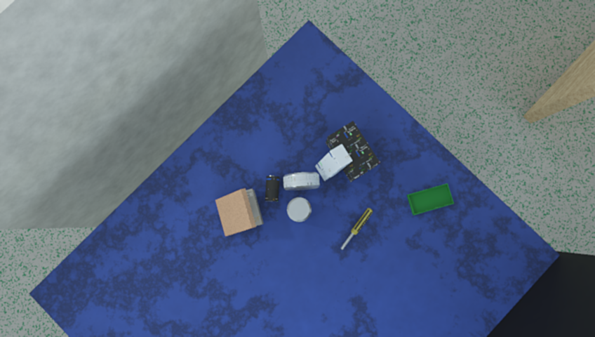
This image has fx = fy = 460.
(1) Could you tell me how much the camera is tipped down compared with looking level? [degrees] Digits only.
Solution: 83
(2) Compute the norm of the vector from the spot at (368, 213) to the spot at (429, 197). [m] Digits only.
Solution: 0.16
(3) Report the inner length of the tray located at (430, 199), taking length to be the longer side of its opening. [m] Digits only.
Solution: 0.10
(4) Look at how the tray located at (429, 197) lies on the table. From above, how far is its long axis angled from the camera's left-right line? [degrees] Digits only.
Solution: 16
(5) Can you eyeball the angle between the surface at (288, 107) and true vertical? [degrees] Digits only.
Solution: 90
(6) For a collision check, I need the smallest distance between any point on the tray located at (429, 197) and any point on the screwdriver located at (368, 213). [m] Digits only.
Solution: 0.09
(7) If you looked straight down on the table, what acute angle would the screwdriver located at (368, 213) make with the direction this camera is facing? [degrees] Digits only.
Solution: 37
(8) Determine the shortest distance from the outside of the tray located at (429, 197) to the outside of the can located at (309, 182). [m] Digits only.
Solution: 0.22
